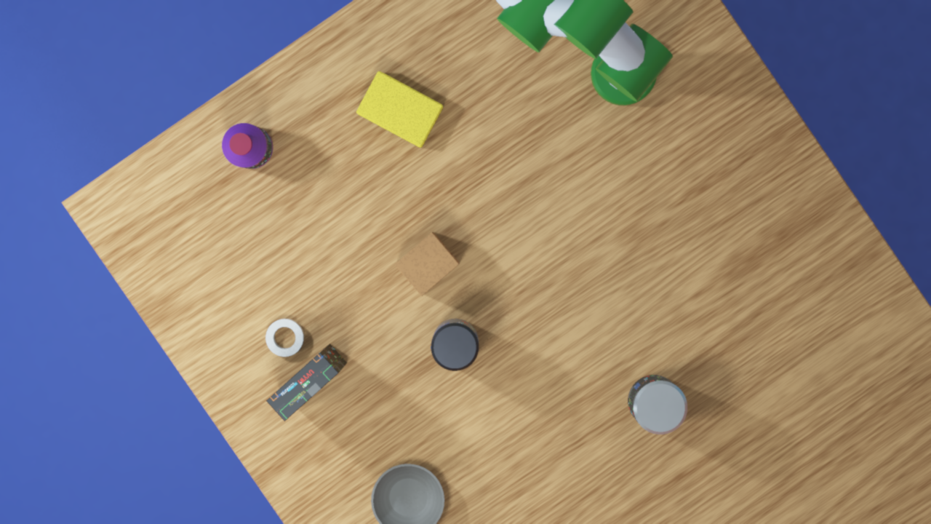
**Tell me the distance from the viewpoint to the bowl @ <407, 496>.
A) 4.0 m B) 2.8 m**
B

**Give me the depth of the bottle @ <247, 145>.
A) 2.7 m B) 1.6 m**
A

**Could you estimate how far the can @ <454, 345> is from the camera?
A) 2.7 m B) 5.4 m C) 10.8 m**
A

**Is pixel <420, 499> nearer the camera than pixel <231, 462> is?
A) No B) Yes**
B

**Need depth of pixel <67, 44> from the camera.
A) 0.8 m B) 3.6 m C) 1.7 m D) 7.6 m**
B

